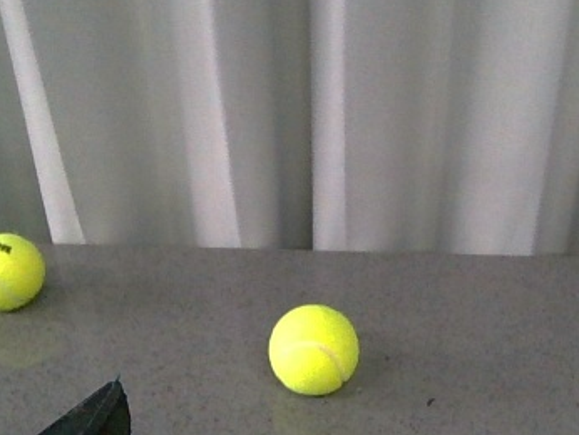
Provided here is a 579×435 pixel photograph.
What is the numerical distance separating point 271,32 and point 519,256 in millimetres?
344

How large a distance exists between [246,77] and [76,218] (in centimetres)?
23.2

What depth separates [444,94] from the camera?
656 mm

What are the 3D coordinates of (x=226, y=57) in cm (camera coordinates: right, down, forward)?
(-5.6, -14.4, 61.8)

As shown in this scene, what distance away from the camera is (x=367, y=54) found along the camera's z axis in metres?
0.62

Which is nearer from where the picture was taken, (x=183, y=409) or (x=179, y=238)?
(x=183, y=409)

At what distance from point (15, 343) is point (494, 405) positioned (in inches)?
15.53

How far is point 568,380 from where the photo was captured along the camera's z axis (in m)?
0.51

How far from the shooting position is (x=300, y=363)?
471 millimetres

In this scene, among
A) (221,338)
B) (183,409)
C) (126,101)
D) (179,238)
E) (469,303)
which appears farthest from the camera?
(179,238)

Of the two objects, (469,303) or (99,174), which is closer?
(469,303)

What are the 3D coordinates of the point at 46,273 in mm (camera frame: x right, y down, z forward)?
(-239, 56, 675)

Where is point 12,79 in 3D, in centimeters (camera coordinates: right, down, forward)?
(-26.7, -13.3, 67.4)

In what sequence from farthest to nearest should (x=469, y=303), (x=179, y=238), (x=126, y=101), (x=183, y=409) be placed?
1. (x=179, y=238)
2. (x=126, y=101)
3. (x=469, y=303)
4. (x=183, y=409)

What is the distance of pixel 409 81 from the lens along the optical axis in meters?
0.64

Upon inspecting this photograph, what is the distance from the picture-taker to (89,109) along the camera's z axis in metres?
0.66

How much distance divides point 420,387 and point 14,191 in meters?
0.49

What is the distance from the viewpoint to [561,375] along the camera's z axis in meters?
0.51

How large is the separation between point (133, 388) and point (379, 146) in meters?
0.33

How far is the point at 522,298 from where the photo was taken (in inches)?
24.35

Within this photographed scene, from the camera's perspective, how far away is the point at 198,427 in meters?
0.47

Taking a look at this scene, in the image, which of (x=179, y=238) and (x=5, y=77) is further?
(x=179, y=238)

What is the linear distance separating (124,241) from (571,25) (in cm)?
50.2
